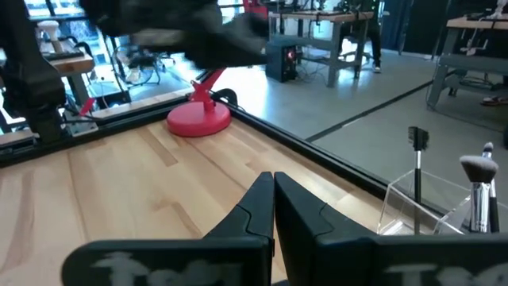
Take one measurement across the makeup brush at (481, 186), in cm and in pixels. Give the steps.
Actual span ≈ 6.3 cm
Edge pixels: (477, 156), (487, 223)
Span in the image = √((487 − 477)² + (223 − 156)²) = 68 px
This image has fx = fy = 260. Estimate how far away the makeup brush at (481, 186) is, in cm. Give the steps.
Depth = focal length × actual span / span in the image = 260 × 6.3 / 68 = 24.1 cm
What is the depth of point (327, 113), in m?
2.624
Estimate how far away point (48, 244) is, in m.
0.324
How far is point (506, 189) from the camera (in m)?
1.561
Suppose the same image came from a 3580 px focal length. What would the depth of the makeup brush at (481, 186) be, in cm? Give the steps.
Depth = focal length × actual span / span in the image = 3580 × 6.3 / 68 = 331.7 cm
